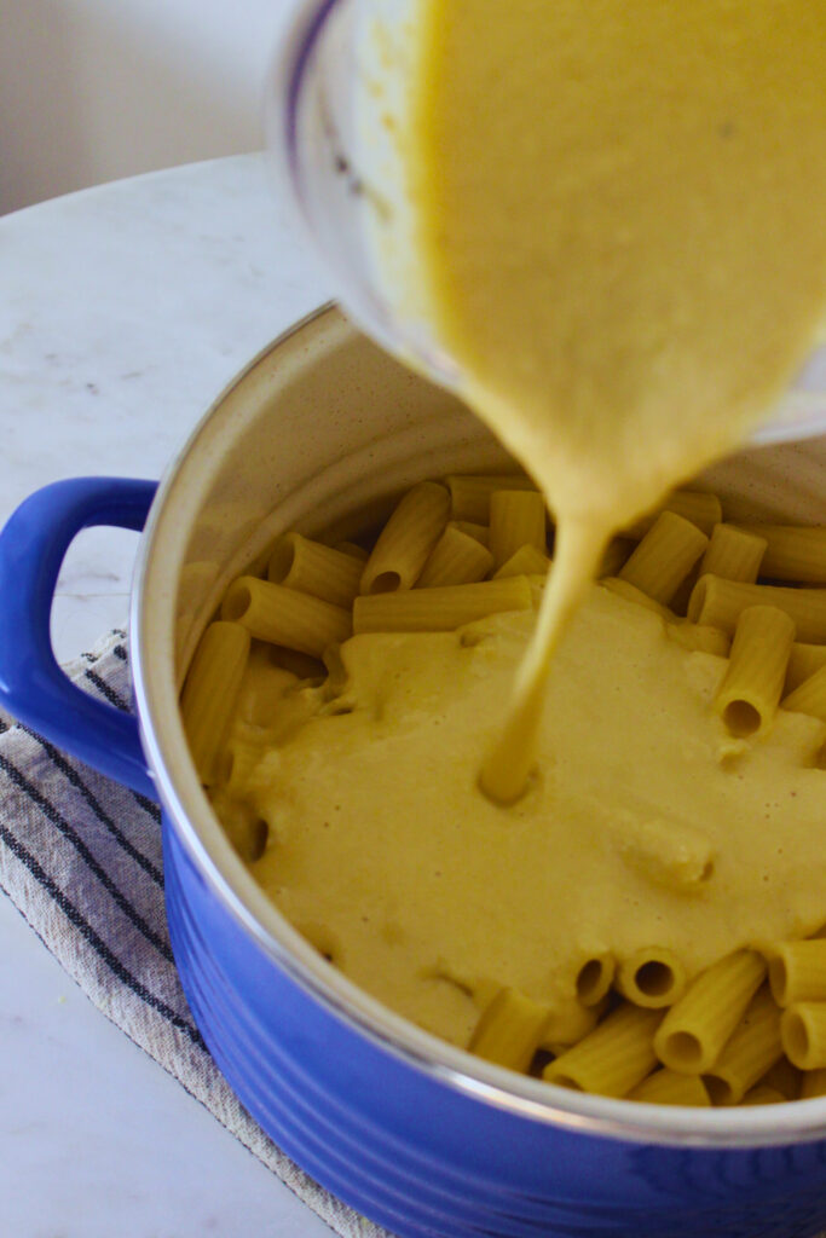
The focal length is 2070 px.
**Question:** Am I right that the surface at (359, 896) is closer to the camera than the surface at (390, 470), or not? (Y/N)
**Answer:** Y.

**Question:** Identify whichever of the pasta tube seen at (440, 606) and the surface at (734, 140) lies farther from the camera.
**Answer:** The pasta tube seen at (440, 606).

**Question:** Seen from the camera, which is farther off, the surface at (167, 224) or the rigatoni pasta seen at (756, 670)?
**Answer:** The surface at (167, 224).

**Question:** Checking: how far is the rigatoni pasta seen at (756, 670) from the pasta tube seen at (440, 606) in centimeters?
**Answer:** 8.2 cm.

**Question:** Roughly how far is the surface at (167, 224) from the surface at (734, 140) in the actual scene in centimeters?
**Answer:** 27.5 cm.

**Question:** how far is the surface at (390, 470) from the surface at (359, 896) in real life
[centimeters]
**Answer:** 13.9 cm.

